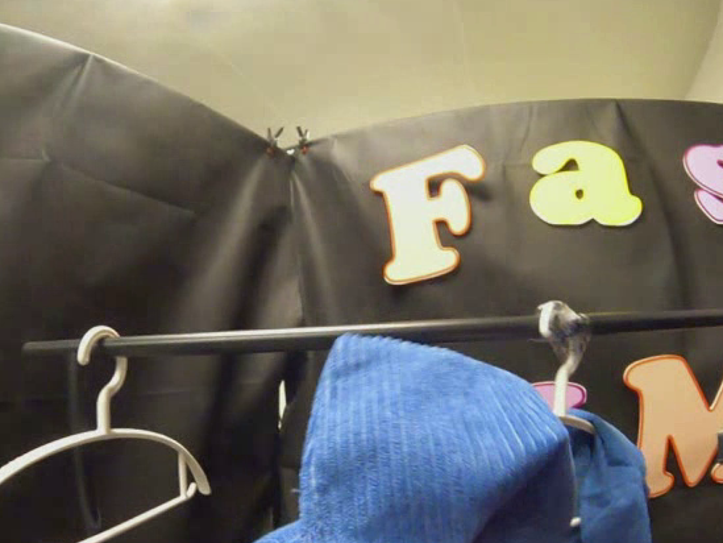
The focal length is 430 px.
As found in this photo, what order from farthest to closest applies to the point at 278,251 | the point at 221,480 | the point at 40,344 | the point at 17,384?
the point at 278,251 → the point at 221,480 → the point at 17,384 → the point at 40,344

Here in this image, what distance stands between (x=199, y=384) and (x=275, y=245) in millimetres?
472

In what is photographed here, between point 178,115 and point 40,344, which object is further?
point 178,115

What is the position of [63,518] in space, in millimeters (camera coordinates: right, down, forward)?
(-411, 363, 372)

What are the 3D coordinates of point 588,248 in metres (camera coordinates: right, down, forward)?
(0.437, -0.068, 0.737)

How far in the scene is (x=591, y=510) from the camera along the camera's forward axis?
230 mm

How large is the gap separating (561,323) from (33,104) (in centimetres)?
80.0

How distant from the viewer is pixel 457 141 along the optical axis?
3.236 feet

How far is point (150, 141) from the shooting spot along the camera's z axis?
29.01 inches

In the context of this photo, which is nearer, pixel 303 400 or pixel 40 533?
pixel 40 533

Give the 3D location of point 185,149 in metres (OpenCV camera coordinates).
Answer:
(-0.372, -0.315, 0.829)

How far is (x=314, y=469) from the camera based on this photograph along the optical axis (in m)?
0.104

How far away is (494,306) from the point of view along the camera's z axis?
31.00 inches

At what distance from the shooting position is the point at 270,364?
918mm

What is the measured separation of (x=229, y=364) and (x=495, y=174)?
0.737 meters

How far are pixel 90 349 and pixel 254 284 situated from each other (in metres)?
0.683

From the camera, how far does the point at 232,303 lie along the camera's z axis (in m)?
0.849

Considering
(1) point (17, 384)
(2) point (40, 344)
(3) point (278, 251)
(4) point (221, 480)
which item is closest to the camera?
(2) point (40, 344)

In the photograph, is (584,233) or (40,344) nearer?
(40,344)

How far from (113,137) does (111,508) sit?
719 millimetres

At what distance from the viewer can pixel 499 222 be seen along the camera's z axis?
851 mm

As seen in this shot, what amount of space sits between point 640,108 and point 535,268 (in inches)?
22.15

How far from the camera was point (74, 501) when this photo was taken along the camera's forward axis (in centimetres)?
39.9
